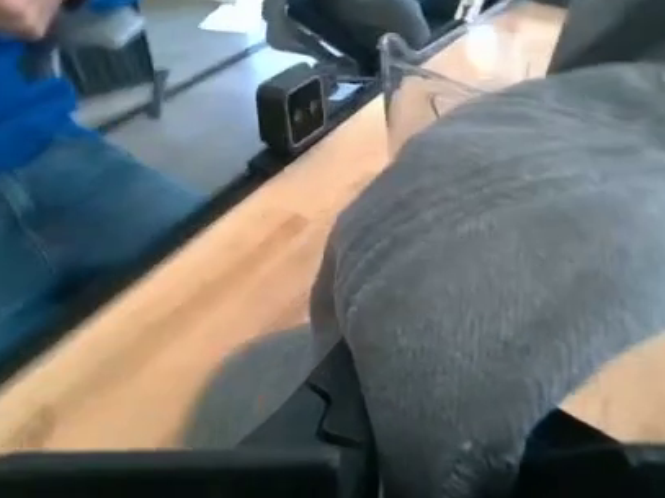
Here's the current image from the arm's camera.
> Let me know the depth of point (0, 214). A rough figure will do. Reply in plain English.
Looks like 22 inches.
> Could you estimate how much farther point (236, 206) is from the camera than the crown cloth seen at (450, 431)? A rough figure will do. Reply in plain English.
It's 11 inches deeper.
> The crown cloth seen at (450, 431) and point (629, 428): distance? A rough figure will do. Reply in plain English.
8 inches or so.
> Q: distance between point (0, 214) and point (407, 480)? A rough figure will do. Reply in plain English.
Just about 24 inches.
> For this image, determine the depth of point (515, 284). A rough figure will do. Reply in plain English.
Somewhere near 3 inches.
